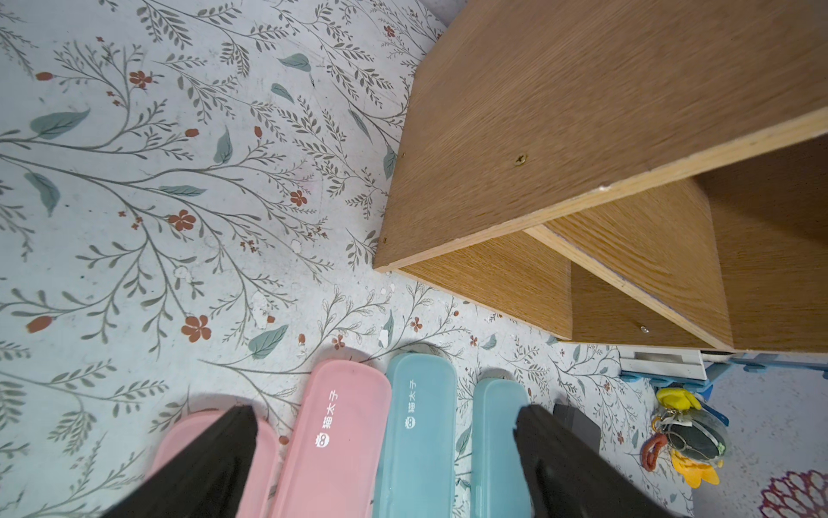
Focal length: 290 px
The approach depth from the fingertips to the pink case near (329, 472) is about 0.06 meters.
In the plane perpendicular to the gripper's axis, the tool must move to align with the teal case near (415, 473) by 0.02 meters right and 0.18 meters down.
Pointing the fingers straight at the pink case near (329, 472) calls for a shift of 0.05 meters left and 0.15 meters down.
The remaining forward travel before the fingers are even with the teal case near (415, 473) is 0.08 meters.
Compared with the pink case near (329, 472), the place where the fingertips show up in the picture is higher.
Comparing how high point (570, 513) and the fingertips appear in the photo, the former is lower.
